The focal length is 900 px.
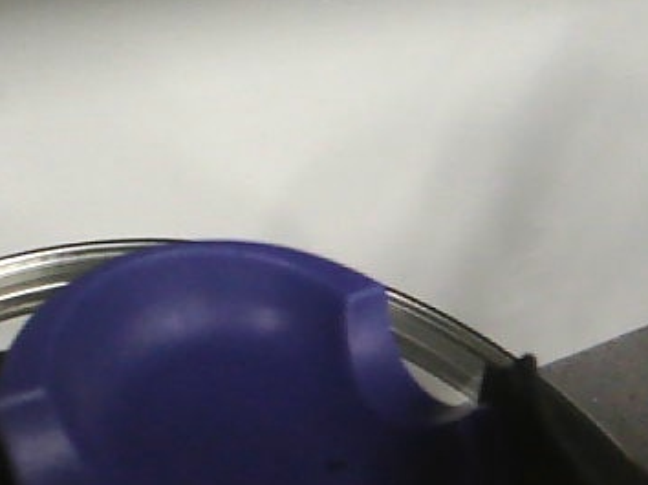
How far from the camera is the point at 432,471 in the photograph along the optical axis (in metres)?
0.108

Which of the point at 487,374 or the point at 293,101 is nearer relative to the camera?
the point at 487,374

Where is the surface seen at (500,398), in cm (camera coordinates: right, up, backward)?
(2.0, -1.7, -10.6)

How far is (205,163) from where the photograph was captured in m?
0.359

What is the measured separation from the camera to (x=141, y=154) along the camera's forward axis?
341mm

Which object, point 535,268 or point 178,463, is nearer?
point 178,463

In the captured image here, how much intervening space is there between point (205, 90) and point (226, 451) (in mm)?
249

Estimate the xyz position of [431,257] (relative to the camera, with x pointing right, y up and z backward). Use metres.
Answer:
(0.053, -0.007, -0.458)

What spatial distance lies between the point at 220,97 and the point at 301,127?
4.2cm

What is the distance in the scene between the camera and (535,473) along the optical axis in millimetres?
97

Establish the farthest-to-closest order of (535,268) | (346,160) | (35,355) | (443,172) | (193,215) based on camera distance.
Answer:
(535,268), (443,172), (346,160), (193,215), (35,355)

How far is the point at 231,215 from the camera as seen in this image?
0.378 metres

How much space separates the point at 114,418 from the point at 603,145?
1.385ft

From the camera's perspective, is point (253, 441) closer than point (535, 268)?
Yes

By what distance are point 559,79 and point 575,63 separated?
0.038ft

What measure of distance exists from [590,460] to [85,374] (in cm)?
5.8

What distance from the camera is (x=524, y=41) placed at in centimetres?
42.2

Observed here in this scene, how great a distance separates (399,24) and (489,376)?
0.289 meters

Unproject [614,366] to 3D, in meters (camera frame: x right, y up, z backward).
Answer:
(0.171, -0.072, -0.559)

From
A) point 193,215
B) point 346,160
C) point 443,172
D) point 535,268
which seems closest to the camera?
point 193,215

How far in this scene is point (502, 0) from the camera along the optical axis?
40.3 cm

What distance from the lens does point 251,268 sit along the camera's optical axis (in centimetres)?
12.6

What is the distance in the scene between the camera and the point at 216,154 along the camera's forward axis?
1.179 ft
